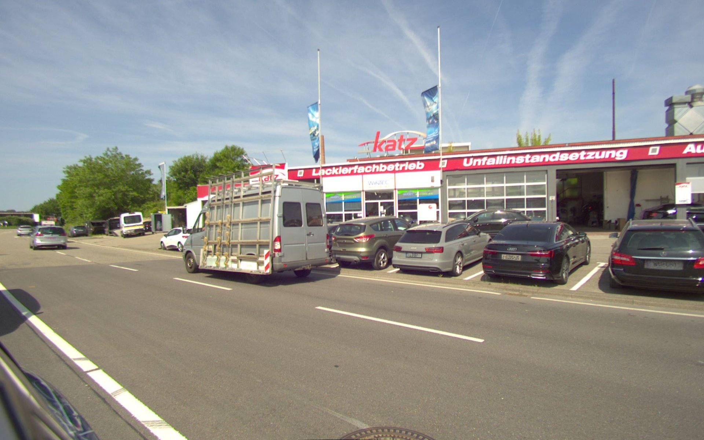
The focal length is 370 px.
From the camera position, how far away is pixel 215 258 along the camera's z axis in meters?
10.8

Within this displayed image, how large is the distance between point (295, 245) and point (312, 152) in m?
17.7

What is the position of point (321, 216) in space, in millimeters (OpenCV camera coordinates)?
(-717, -75, 10358)

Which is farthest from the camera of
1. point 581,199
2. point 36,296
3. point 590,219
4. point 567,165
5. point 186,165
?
point 186,165

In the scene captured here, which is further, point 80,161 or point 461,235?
point 80,161

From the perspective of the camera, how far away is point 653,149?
18.1 meters

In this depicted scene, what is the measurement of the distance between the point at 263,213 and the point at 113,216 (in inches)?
2280

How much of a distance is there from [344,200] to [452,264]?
11.5ft

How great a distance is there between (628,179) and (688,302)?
69.5ft

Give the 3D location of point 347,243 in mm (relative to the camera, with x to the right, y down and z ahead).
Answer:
(11, 619, 9388)

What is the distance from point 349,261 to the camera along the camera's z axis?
30.6 ft

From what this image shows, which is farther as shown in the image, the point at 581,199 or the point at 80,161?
the point at 80,161

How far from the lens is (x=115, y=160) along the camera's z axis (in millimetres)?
56216

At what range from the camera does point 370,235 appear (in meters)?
11.8

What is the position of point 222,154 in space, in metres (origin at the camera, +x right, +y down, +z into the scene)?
(-16.68, -8.39, 48.94)

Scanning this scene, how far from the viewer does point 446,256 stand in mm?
10029

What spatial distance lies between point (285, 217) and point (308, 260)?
1155 mm

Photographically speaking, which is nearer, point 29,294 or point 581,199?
point 29,294

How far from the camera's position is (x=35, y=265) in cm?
1538

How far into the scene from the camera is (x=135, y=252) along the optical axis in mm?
23349

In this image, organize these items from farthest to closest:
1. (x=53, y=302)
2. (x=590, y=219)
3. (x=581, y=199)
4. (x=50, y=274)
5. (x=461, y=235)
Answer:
(x=581, y=199) → (x=590, y=219) → (x=50, y=274) → (x=461, y=235) → (x=53, y=302)

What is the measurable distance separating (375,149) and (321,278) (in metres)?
20.1

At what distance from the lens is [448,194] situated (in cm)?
2155
